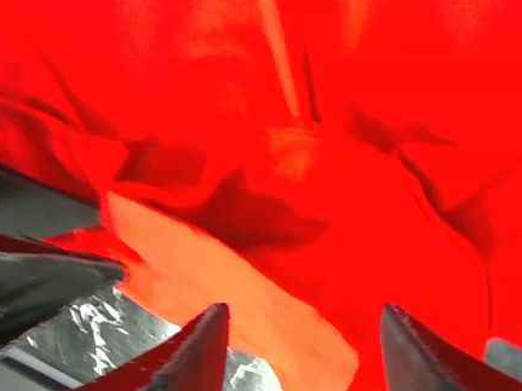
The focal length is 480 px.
Query: fingertips to the red cloth at (310, 143), forward component along the gripper's pointing direction only? No need to be exact.
Result: ~80 millimeters
Query: What's the left-right separation from the fingertips to the red cloth at (310, 143)? No need to be exact.
Result: 3 millimeters to the right
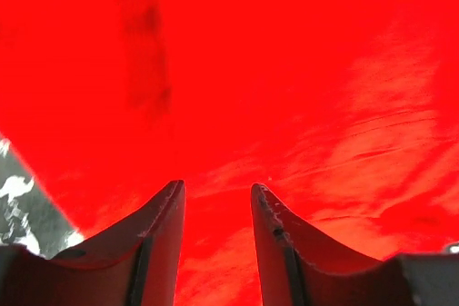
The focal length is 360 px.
Query: fingertips to the red cloth at (341, 57), forward component along the gripper's pointing direction only? No need to be exact.
Result: ~59 millimeters
Query: What's the left-right separation from the fingertips to the red cloth at (341, 57)? No need to be exact.
Result: 58 millimeters to the right
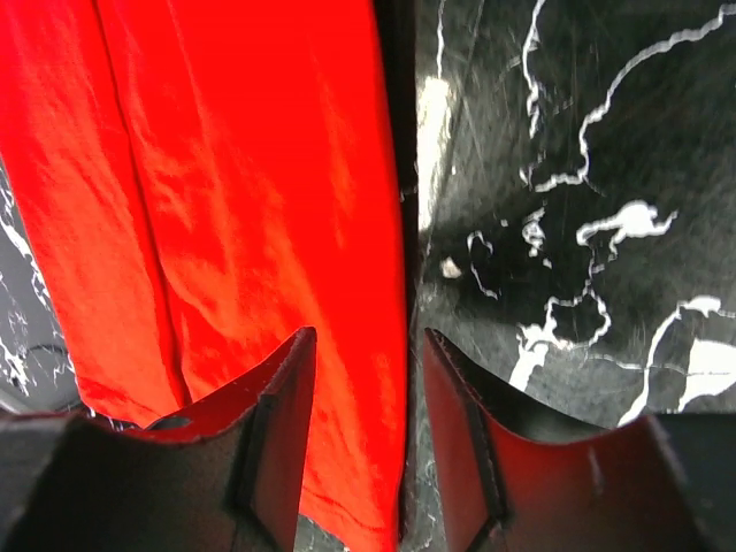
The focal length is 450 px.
Query: fingertips to the red cloth at (196, 148), forward component along the gripper's pointing direction only? No need to be exact.
Result: ~73 millimeters
Query: What's the left-right separation from the fingertips to the red cloth at (196, 148)? No need to be exact.
Result: 68 millimeters to the left
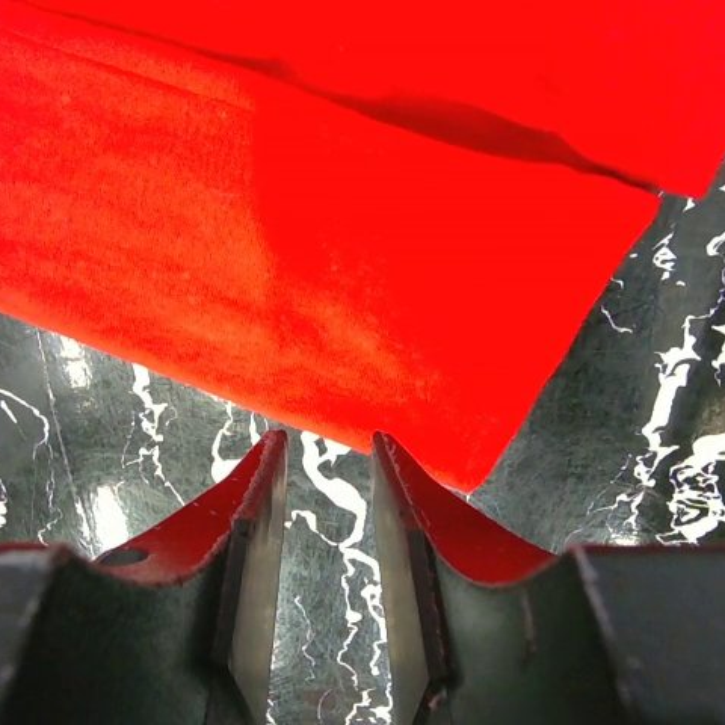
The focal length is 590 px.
Query: fingertips to the red cloth at (355, 222), forward component along the gripper's pointing direction only? No need to be exact.
Result: ~76 millimeters
Query: What's the left-right separation from the fingertips to the red cloth at (355, 222)? No need to be exact.
Result: 9 millimeters to the right
